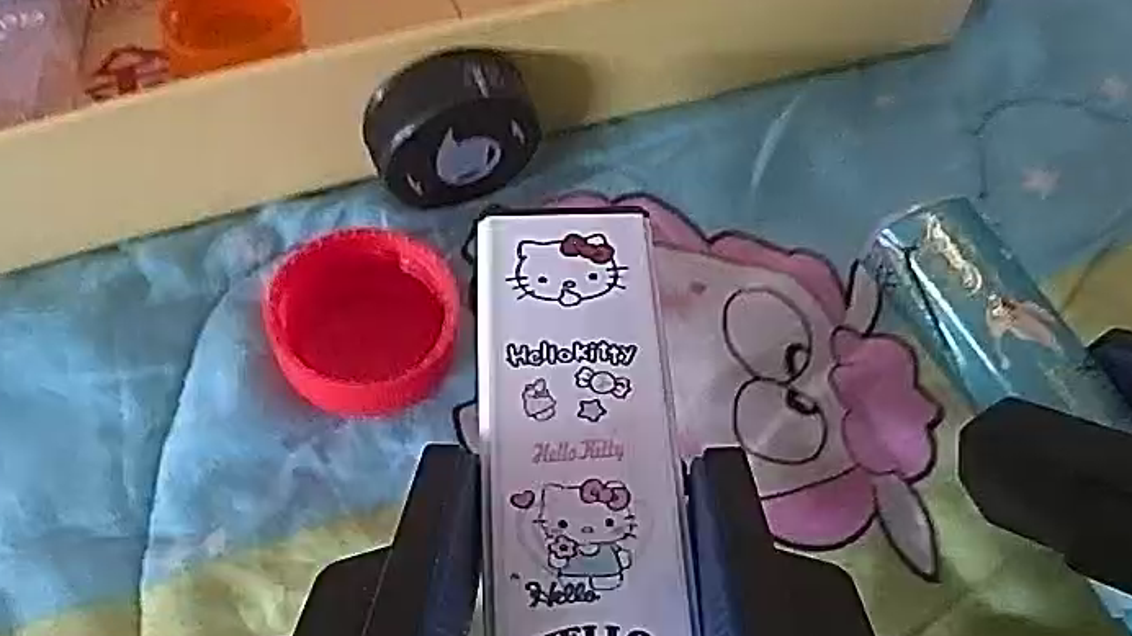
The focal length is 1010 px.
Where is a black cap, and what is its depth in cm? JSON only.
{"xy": [452, 126], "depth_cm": 16.6}
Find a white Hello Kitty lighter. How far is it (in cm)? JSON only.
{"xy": [591, 502], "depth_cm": 11.7}
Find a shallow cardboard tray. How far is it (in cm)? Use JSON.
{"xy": [350, 110], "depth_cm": 16.8}
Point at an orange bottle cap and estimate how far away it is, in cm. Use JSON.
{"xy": [231, 20], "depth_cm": 20.2}
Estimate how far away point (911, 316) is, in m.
0.15
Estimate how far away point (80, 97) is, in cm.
18.8
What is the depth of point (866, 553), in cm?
14.5
